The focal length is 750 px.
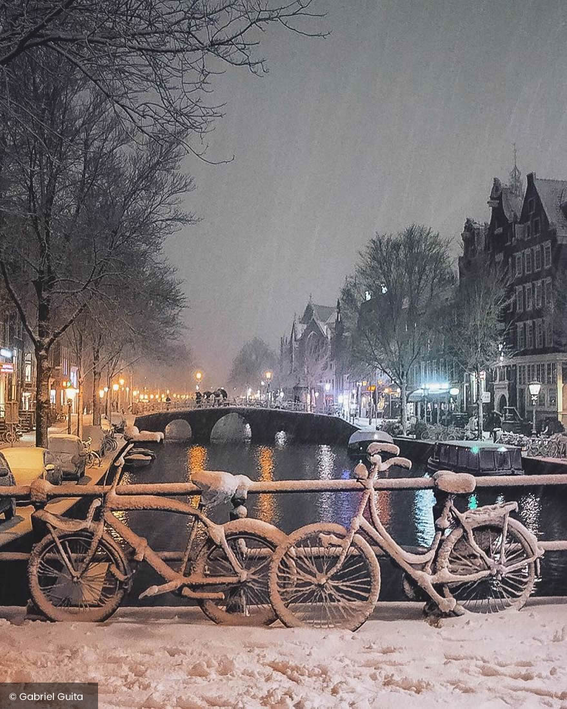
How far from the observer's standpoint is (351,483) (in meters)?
5.32

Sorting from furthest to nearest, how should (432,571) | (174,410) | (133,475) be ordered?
(174,410)
(133,475)
(432,571)

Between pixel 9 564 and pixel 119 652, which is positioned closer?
pixel 119 652

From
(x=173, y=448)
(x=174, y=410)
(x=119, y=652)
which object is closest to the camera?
(x=119, y=652)

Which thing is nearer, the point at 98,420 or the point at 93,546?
the point at 93,546

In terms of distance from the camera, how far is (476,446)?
30.0 meters

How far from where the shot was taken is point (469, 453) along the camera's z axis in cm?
2988

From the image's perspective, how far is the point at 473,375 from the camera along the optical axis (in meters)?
45.9

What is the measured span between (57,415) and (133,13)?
42439 millimetres

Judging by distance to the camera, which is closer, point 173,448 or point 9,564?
point 9,564

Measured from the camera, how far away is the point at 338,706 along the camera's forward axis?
362cm

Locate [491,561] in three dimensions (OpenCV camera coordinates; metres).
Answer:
(1.45, 1.44, 5.27)

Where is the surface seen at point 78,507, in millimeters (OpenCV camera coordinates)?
(-4186, 3120, 15398)

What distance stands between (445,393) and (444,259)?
18227 mm

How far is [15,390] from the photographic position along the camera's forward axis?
1790 inches

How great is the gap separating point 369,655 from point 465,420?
47.1 m

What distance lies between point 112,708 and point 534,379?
46999 mm

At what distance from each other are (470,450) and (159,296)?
44.2 feet

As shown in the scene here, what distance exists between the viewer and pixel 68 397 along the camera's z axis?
30.2m

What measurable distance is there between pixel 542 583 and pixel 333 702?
8.79 m

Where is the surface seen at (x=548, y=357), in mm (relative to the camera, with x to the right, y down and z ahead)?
(16293, 159, 46375)

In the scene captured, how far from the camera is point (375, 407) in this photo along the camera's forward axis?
64000 millimetres

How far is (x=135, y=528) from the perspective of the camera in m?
16.9
